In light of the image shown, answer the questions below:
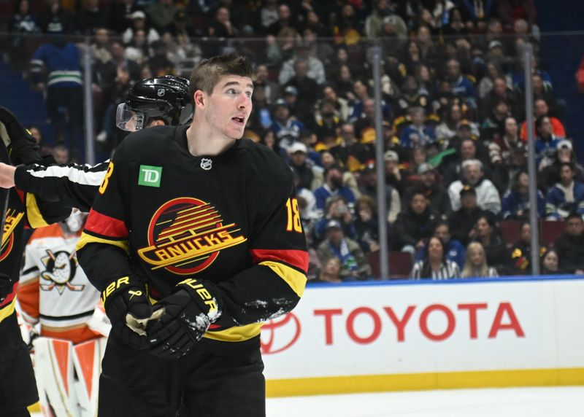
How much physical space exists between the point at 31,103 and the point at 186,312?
867 cm

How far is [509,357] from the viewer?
13016 millimetres

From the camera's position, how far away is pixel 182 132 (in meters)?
5.07

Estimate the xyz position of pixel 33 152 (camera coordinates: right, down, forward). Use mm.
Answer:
(-815, -178, 6414)

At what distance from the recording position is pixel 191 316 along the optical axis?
4.62 meters

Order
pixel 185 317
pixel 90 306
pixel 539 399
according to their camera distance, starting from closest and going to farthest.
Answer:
pixel 185 317
pixel 90 306
pixel 539 399

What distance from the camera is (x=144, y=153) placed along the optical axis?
4.95 metres

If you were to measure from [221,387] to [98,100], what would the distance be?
8533 millimetres

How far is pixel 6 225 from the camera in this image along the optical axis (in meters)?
6.43

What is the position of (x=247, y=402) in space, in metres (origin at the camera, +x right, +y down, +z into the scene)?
(-0.11, 0.47, 4.90)

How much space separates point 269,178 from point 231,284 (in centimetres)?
28

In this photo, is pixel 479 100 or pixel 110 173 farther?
pixel 479 100

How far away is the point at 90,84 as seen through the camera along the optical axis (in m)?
13.3

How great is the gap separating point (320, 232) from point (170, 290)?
832 centimetres

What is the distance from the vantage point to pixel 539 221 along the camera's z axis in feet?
43.6

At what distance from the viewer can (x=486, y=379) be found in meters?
13.0

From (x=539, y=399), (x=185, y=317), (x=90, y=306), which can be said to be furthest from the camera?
(x=539, y=399)

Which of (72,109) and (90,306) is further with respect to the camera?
(72,109)

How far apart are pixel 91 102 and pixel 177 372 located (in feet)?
27.8

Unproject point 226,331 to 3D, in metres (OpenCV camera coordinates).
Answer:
(-0.16, 0.30, 4.98)

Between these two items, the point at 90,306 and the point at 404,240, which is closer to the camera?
the point at 90,306

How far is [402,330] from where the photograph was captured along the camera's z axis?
1290 cm

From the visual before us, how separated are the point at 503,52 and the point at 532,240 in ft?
4.40
